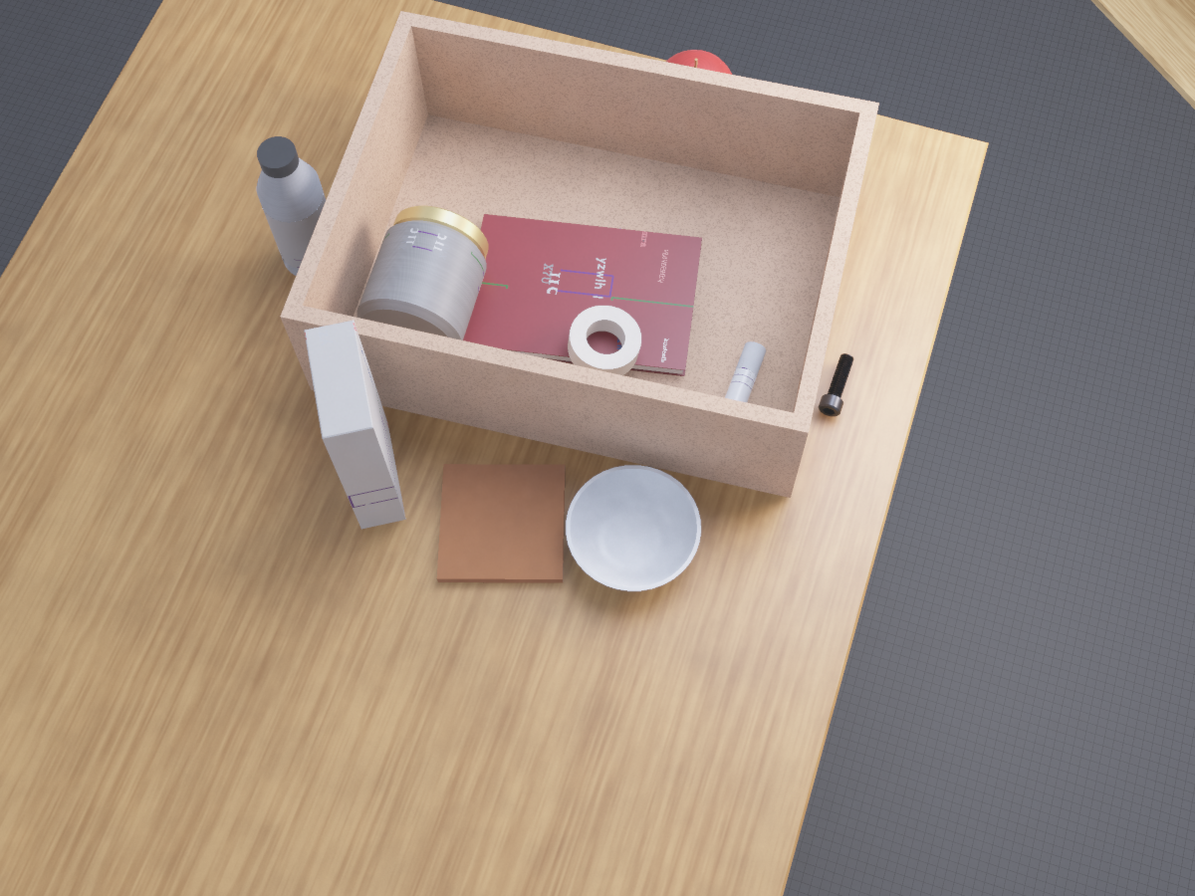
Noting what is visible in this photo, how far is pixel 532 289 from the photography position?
122.0cm

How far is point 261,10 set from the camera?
4.487ft

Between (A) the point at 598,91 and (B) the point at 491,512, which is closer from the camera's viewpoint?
(B) the point at 491,512

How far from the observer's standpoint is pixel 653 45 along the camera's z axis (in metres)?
2.208

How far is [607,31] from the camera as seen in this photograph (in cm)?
222.0

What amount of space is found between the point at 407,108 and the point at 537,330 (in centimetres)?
22.7

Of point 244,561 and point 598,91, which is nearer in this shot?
point 244,561

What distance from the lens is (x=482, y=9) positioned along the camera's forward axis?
2241 mm

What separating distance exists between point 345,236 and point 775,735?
1.672 ft

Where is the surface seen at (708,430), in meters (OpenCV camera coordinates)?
(0.082, -0.013, 1.082)

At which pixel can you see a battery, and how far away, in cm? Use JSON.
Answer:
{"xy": [746, 371], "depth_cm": 117.7}

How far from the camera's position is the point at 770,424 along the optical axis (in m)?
1.048

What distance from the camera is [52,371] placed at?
1.210 meters

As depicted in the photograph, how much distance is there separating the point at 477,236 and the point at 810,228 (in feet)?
0.951

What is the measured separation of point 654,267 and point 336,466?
343mm

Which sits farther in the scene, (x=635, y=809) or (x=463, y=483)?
(x=463, y=483)

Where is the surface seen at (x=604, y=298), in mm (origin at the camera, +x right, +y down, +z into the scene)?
(6, -125, 1215)

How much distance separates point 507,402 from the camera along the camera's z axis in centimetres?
112.6

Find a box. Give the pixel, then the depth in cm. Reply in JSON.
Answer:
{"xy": [354, 423], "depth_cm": 99.8}
